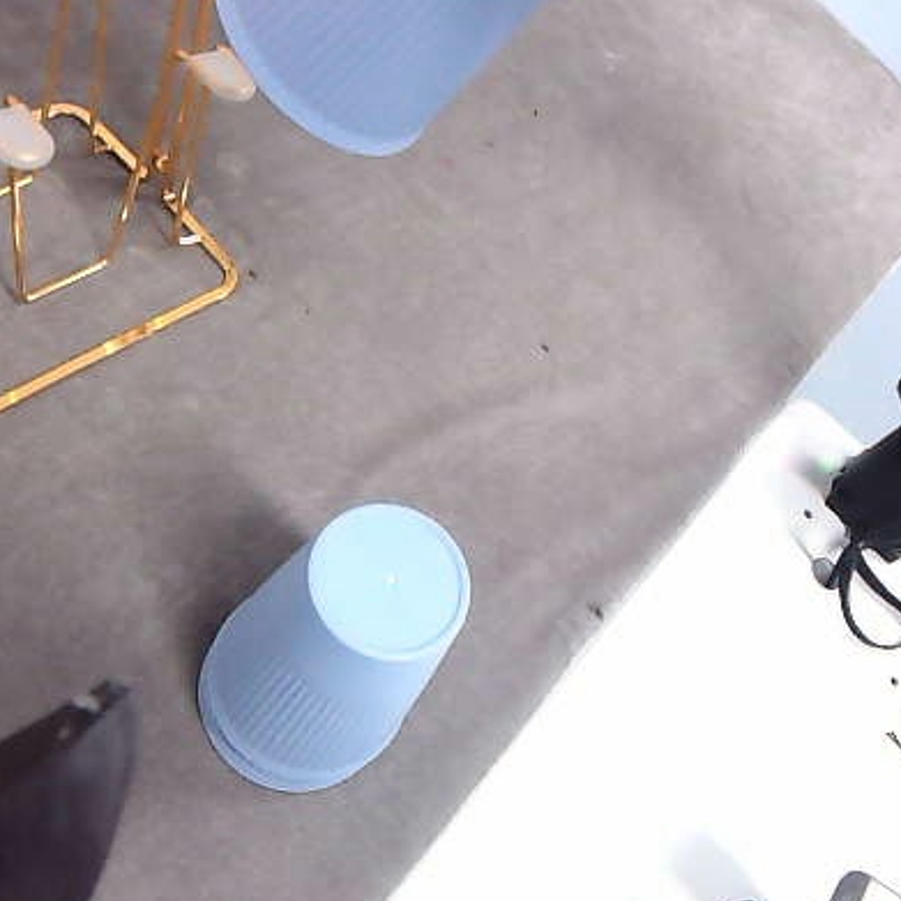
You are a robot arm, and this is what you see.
Input: check: width of the ribbed blue cup near x=314, y=674 < 5 in? Return JSON.
Output: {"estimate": true}
